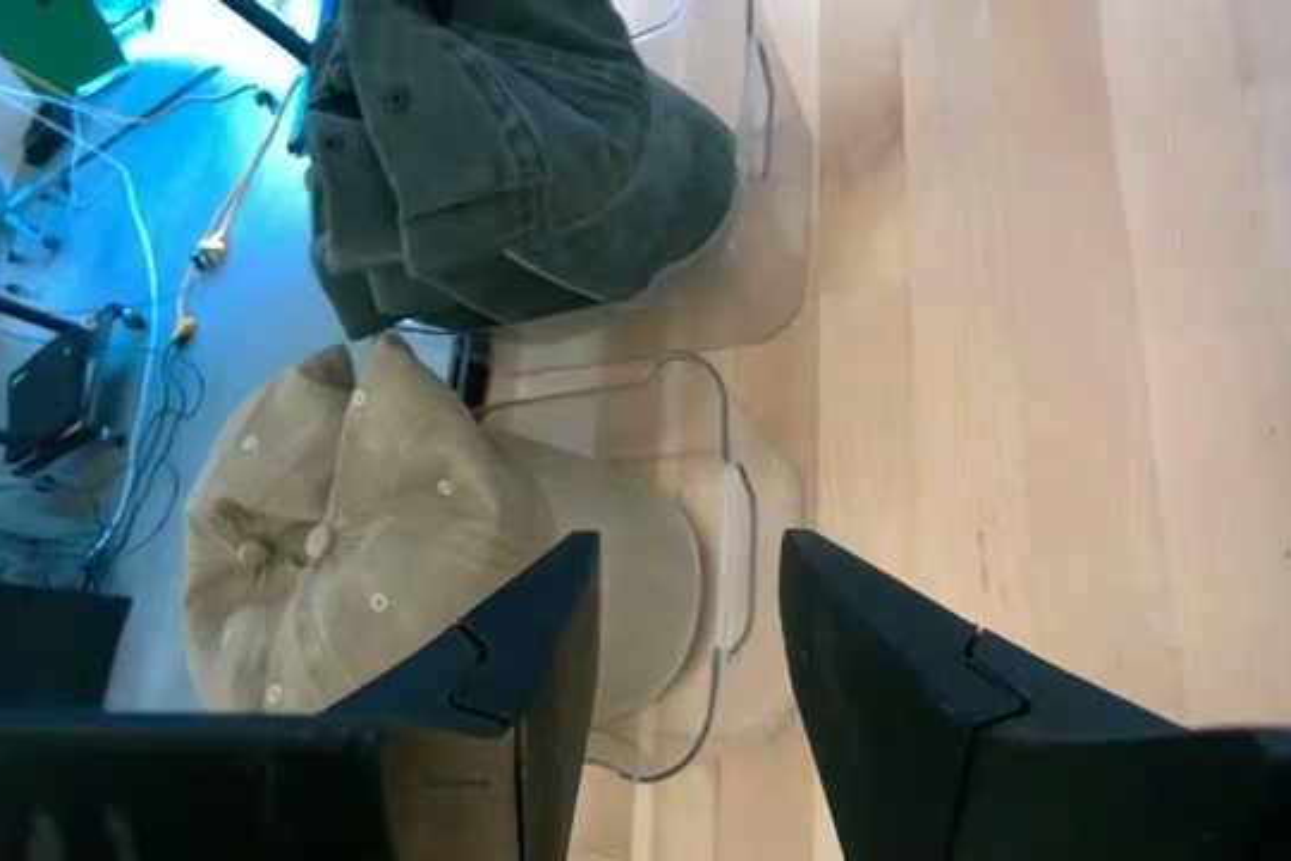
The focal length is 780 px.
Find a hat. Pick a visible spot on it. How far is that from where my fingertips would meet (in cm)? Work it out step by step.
Where the fingertips would meet: at (688, 573), depth ≈ 11.0 cm
Hat: at (326, 589), depth ≈ 34.8 cm
Ahead = object depth − fingertip depth = 34.8 − 11.0 = 23.8 cm
Right of the fingertips ≈ -14.1 cm
Down from the fingertips ≈ 4.9 cm
Straight-line distance = √(ahead² + right² + down²) = √(23.8² + (-14.1)² + 4.9²) = 28.1 cm
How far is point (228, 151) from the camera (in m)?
3.104
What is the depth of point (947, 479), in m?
0.353
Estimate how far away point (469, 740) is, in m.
0.054
